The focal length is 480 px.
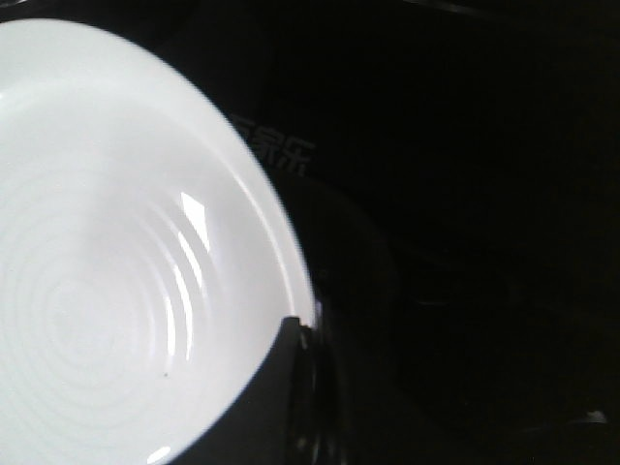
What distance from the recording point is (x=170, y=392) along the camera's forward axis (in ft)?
0.48

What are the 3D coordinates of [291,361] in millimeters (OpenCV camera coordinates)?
(-3, 24, 82)

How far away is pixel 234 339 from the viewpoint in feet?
0.45

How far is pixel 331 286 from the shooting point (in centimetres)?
18.3

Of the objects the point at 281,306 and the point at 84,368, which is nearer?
the point at 281,306

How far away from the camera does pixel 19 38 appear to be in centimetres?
14.1

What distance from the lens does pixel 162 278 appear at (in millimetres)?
146

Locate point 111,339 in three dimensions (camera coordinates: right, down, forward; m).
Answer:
(-0.060, 0.036, 0.148)

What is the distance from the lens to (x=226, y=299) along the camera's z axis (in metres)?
0.14

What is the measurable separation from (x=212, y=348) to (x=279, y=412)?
7.8 cm

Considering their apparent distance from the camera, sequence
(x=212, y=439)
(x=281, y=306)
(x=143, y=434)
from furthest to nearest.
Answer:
(x=143, y=434)
(x=281, y=306)
(x=212, y=439)

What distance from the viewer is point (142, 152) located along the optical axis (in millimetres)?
142

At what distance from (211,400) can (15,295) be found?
7.4 cm

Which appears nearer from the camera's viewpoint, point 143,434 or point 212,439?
point 212,439

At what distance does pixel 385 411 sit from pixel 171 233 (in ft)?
0.32

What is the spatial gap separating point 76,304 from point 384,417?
122 millimetres

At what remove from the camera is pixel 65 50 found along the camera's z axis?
139 mm

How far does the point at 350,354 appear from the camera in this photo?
3.08 inches

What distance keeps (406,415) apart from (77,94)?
130 millimetres

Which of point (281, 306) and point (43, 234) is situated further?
point (43, 234)

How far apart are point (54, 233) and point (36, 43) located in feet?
0.19

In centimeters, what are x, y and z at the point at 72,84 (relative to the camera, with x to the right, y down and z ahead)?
(-7.0, -4.0, 14.3)

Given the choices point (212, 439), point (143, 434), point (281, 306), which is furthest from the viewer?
point (143, 434)
